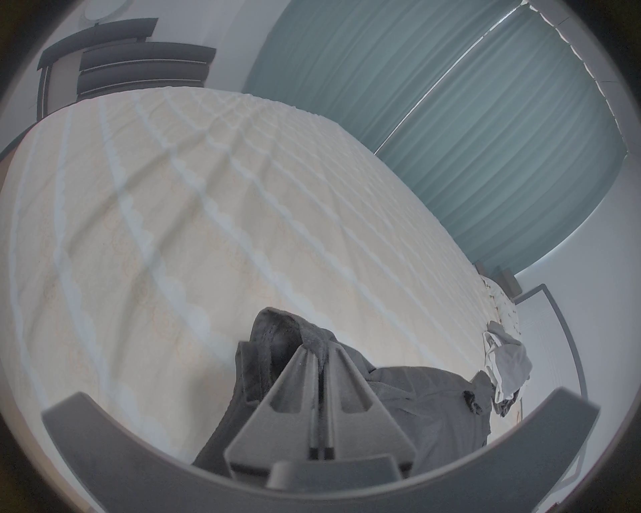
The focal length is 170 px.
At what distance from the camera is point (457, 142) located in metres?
0.916

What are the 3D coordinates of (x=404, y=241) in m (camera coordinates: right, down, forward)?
(0.203, -0.035, 0.391)

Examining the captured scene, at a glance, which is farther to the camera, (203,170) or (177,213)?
(203,170)

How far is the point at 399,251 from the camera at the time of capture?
34.6cm

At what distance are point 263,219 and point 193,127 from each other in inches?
9.01

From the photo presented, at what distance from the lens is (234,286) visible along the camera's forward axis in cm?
13.3

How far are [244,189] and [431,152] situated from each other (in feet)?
4.763

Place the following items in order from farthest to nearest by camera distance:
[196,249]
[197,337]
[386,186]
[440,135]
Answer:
[440,135], [386,186], [196,249], [197,337]

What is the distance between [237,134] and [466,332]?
0.693 m

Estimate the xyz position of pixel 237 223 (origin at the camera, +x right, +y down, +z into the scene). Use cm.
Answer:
(-8.4, -3.4, 16.6)

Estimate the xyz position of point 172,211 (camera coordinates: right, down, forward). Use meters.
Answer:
(-0.139, -0.042, 0.130)

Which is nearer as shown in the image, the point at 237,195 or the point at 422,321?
the point at 237,195

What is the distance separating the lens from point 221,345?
104 millimetres

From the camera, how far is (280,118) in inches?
17.40

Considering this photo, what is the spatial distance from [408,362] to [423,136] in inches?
58.42

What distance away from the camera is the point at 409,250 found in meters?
0.381

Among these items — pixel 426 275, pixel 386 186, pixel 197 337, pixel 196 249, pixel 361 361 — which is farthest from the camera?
pixel 386 186

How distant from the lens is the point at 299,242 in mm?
201

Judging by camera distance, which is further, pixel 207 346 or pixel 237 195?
pixel 237 195

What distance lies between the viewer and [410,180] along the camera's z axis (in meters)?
1.241

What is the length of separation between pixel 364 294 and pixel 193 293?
0.184m

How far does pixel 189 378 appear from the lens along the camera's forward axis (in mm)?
81

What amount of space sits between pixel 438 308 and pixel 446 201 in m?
1.275
